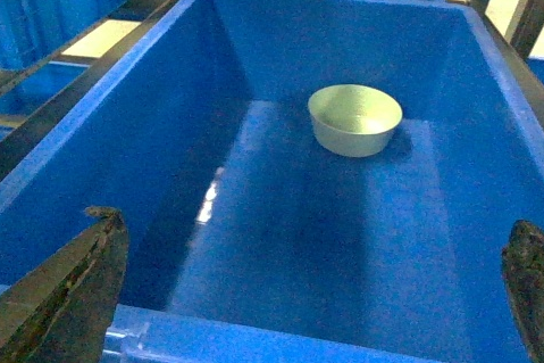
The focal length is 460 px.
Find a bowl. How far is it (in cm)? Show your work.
Position in the image: (354, 118)
Endpoints: (311, 120), (400, 120)
Apparent size = 400 − 311 = 89 px
True size ≈ 11.5 cm
Distance = focal length × true size / apparent size = 460 × 11.5 / 89 = 59.4 cm
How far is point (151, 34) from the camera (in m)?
0.458
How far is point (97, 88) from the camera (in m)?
0.364
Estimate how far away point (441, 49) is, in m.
0.587
